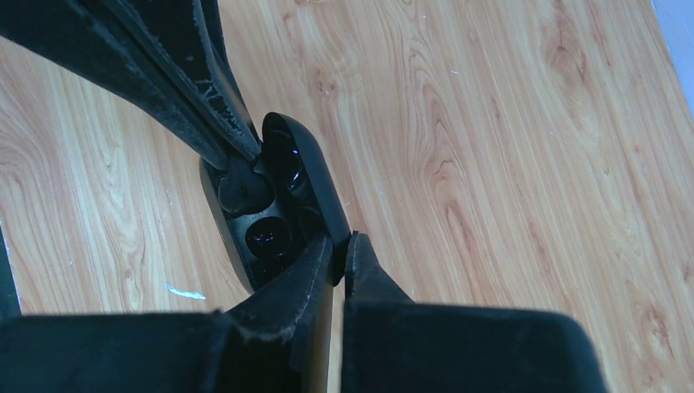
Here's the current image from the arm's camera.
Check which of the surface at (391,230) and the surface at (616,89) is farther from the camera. the surface at (616,89)
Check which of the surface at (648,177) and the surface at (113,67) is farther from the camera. the surface at (648,177)
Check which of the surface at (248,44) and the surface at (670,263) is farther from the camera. the surface at (670,263)
